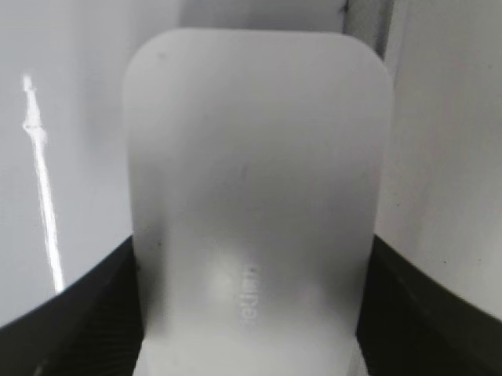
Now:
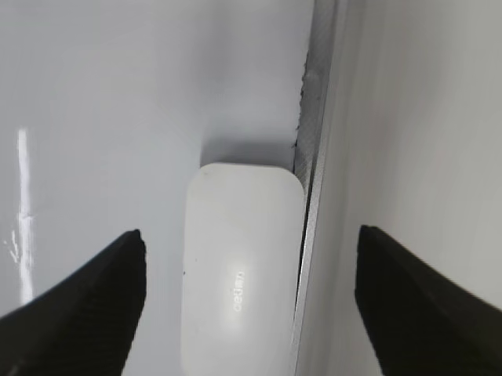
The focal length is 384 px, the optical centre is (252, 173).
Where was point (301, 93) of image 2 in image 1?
out of view
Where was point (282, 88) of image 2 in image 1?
out of view
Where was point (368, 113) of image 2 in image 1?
out of view
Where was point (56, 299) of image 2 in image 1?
on the gripper
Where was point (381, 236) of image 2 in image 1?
on the gripper
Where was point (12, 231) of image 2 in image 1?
out of view
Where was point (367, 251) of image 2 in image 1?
on the gripper
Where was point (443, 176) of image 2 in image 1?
out of view
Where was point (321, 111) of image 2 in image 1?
out of view
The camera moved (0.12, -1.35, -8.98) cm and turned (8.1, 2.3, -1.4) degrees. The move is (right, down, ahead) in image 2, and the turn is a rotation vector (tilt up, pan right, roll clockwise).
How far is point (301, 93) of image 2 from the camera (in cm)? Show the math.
Same point in image 1: out of view, so can't triangulate
Depth ≈ 22.6 cm
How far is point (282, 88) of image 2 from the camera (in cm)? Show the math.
Same point in image 1: out of view, so can't triangulate
Depth ≈ 22.5 cm
